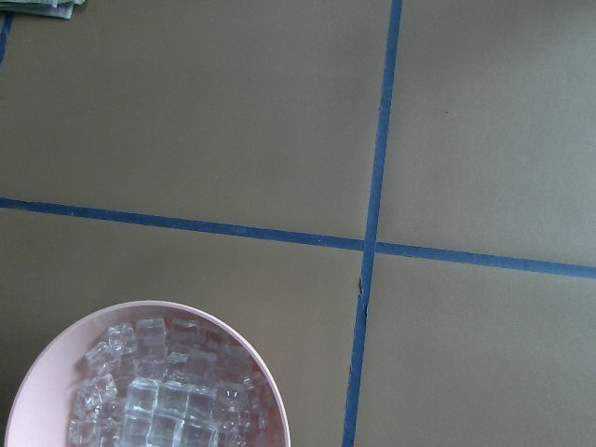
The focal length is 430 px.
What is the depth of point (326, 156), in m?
0.411
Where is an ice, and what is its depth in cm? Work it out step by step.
Position in the image: (102, 358)
Opposite edges: (90, 368), (113, 350)
Apparent size = √((113 − 90)² + (368 − 350)²) = 29 px
Real size ≈ 2.4 cm
Distance from the camera = focal length × real size / apparent size = 430 × 2.4 / 29 = 35.6 cm
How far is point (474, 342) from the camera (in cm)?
38.0
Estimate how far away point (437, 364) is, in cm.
38.0
